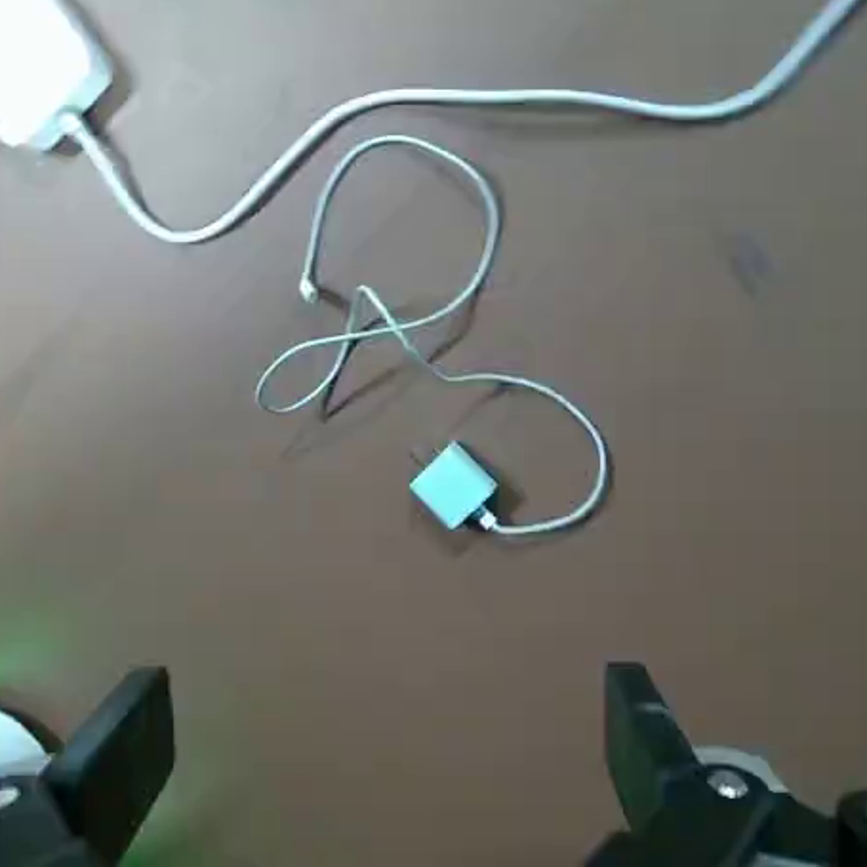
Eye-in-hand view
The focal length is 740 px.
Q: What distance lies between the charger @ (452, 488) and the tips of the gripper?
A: ~33.4 cm
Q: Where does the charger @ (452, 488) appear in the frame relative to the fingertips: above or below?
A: above
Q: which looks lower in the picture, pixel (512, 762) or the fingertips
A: pixel (512, 762)
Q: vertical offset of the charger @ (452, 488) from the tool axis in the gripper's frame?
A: down 3.4 cm
